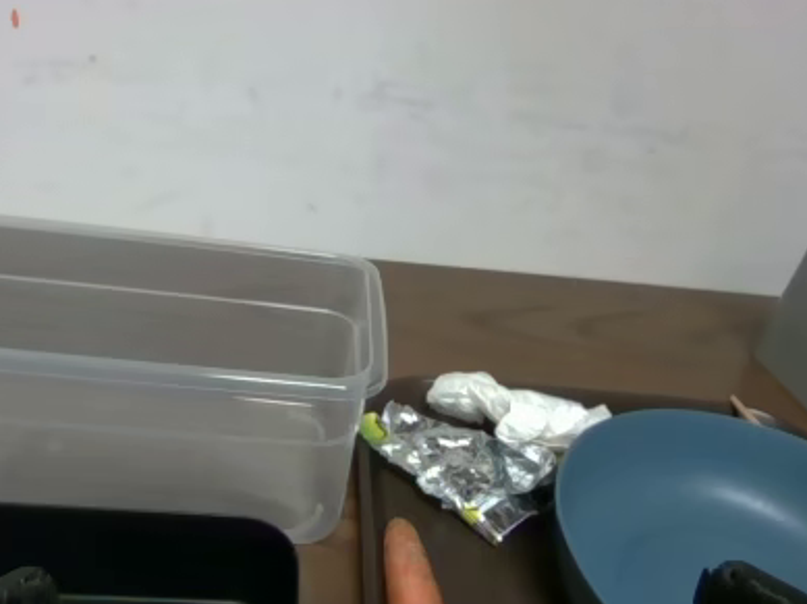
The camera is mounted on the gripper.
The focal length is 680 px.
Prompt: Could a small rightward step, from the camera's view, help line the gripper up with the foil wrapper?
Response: yes

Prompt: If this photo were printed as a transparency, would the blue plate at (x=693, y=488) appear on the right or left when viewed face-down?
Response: left

